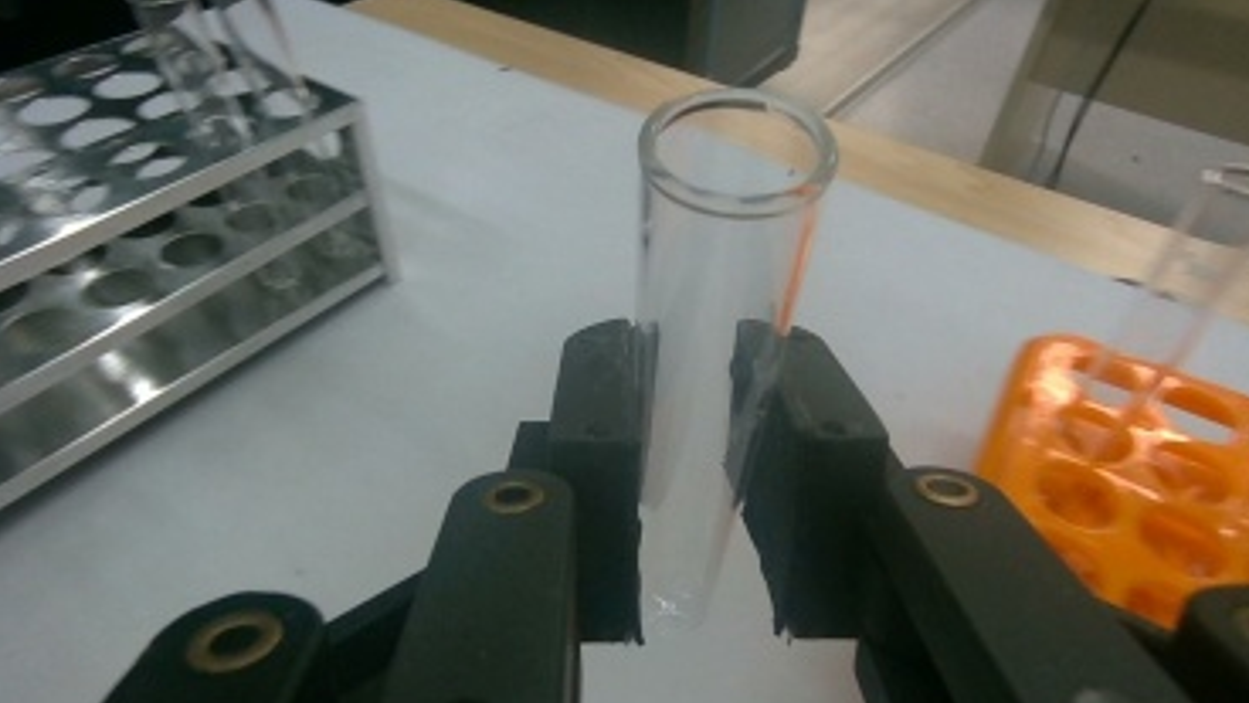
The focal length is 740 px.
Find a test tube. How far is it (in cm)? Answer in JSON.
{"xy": [1230, 219], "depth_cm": 14.0}
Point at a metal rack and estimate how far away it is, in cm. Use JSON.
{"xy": [66, 314], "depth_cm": 20.4}
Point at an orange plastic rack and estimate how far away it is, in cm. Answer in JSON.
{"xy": [1152, 490], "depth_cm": 17.1}
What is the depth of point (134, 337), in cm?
22.5
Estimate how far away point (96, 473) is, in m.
0.22
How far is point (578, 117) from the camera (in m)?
0.39
